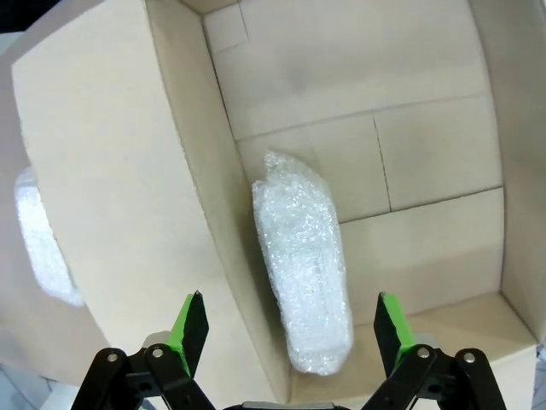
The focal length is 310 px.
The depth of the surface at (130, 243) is 19 cm.
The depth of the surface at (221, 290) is 20 cm.
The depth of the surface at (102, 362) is 8 cm.
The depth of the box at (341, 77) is 24 cm.
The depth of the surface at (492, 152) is 24 cm.
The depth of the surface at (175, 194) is 18 cm.
